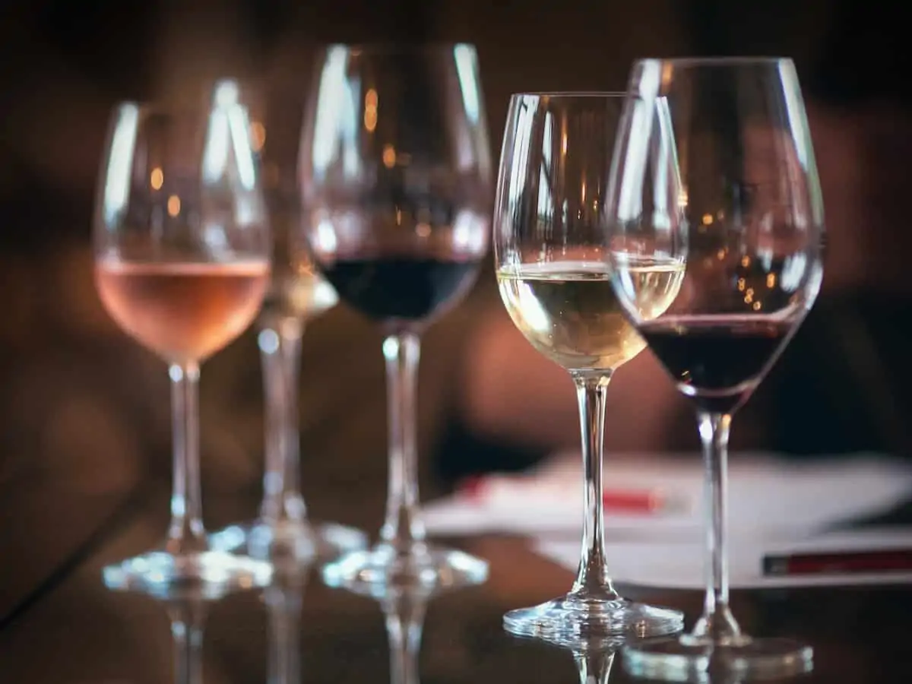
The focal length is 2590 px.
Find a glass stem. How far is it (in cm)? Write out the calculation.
Position in the image: (592, 488)
Edges: (592, 375), (593, 597)
Apparent span = sqrt((593 - 592)**2 + (597 - 375)**2) = 222 px
Actual span ~ 8.7 cm
Distance = focal length * actual span / apparent span = 2590 * 8.7 / 222 = 101.5 cm
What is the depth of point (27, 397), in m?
1.688
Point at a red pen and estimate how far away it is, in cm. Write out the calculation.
Position in the image: (607, 495)
Edges: (463, 482), (685, 506)
Apparent span = sqrt((685 - 463)**2 + (506 - 482)**2) = 223 px
Actual span ~ 11.3 cm
Distance = focal length * actual span / apparent span = 2590 * 11.3 / 223 = 131.2 cm
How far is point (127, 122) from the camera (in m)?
1.193
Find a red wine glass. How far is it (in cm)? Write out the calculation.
Position in the image: (397, 245)
Edges: (394, 49), (405, 584)
Apparent span = sqrt((405 - 394)**2 + (584 - 49)**2) = 535 px
Actual span ~ 23.6 cm
Distance = focal length * actual span / apparent span = 2590 * 23.6 / 535 = 114.3 cm
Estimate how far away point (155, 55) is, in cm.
172.5
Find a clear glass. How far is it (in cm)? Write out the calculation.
Position in the image: (567, 321)
Edges: (544, 93), (599, 635)
Apparent span = sqrt((599 - 544)**2 + (635 - 93)**2) = 545 px
Actual span ~ 21.1 cm
Distance = focal length * actual span / apparent span = 2590 * 21.1 / 545 = 100.3 cm
